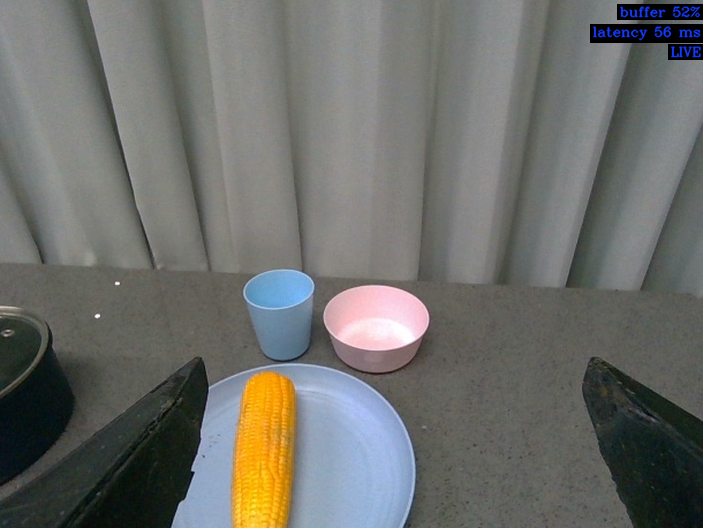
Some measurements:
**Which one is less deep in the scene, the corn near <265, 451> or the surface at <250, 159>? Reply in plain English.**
Going with the corn near <265, 451>.

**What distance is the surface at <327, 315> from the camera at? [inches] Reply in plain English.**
Close to 21.1 inches.

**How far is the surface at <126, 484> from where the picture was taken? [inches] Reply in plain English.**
Close to 2.7 inches.

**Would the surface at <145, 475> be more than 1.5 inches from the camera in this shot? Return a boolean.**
true

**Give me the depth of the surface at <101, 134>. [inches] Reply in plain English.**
Somewhere near 23.0 inches.

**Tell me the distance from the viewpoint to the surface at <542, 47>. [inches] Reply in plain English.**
About 21.3 inches.

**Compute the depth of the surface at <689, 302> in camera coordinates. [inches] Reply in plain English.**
Roughly 24.4 inches.

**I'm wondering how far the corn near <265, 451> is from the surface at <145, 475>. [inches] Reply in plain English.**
Somewhere around 12.3 inches.

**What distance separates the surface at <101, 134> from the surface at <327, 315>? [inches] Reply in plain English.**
Best guess: 14.7 inches.

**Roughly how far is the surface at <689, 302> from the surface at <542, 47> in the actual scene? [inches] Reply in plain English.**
approx 15.5 inches

